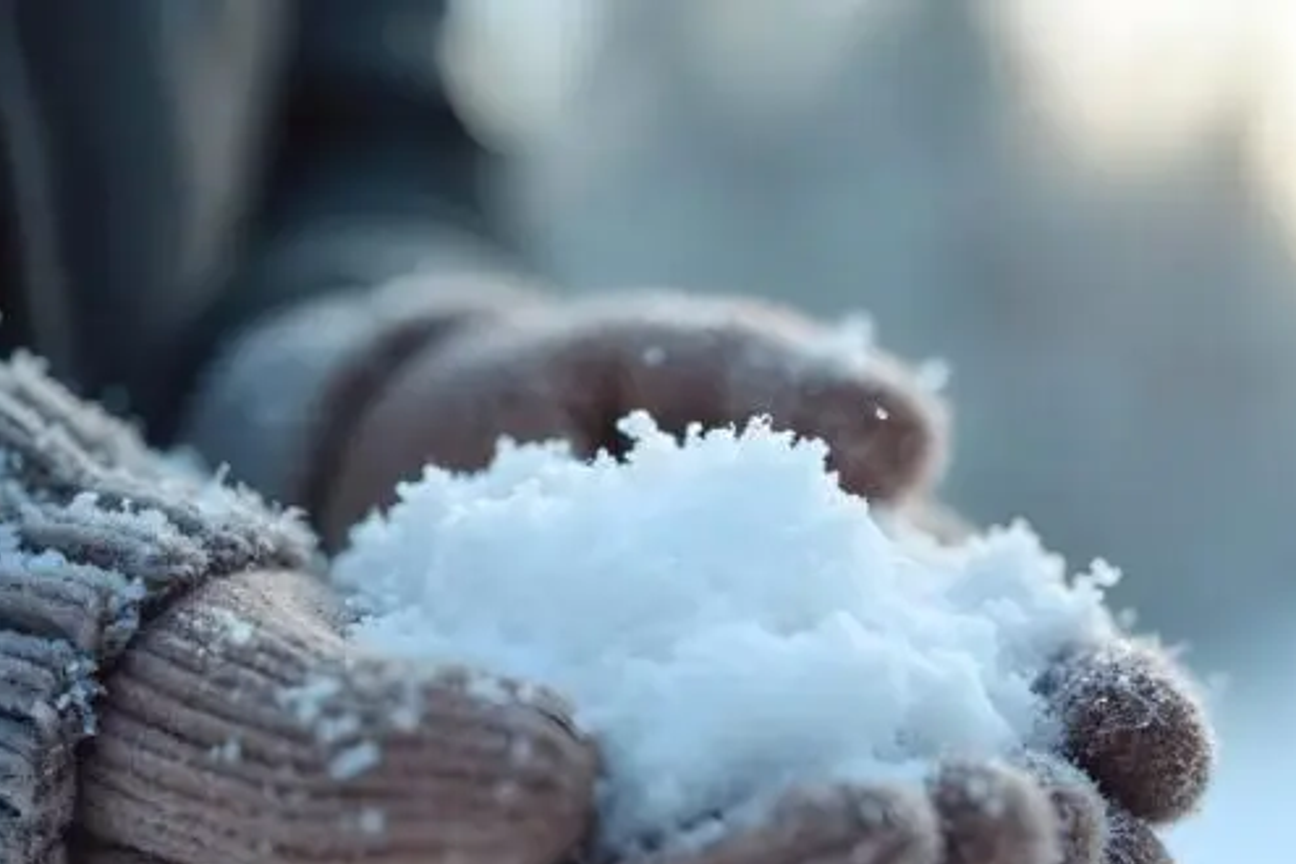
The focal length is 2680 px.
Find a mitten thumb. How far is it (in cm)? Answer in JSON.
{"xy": [325, 760], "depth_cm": 38.1}
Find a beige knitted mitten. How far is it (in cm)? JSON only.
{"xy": [354, 828], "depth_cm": 37.6}
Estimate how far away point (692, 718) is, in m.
0.391
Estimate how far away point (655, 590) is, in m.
0.420
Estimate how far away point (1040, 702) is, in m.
0.437
